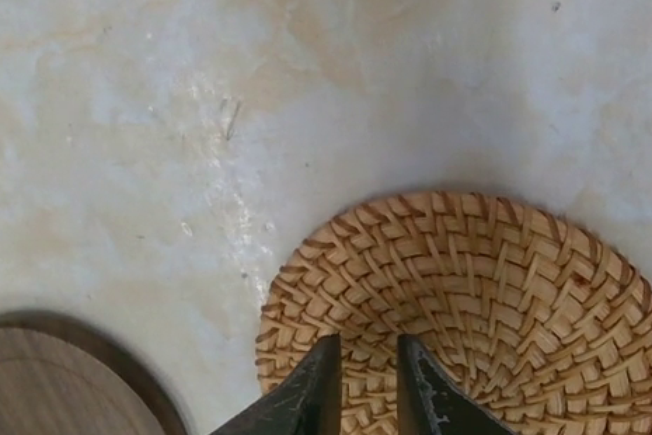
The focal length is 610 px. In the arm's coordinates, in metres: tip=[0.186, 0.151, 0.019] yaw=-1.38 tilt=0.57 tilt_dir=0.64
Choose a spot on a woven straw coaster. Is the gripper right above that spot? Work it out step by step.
Woven straw coaster: pixel (456, 268)
Spot straight below the gripper: (372, 339)
Error right in the image ≈ 0.020 m
Error up in the image ≈ 0.022 m
Image right, in the arm's axes = (cos(yaw), sin(yaw)) = (cos(-1.38), sin(-1.38)) = (0.190, -0.982)
Image up, in the arm's axes = (-sin(yaw), cos(yaw)) = (0.982, 0.190)
Move = error right × image right + error up × image up = 0.020 × (0.190, -0.982) + 0.022 × (0.982, 0.190) = (0.025, -0.015) m
Target = tip + move = (0.186, 0.151) + (0.025, -0.015) = (0.211, 0.136) m
Length of the move = √(0.025² + (-0.015)²) = 0.029 m
Lined up (within 0.02 m)? 0.029 ≥ 0.02, so no
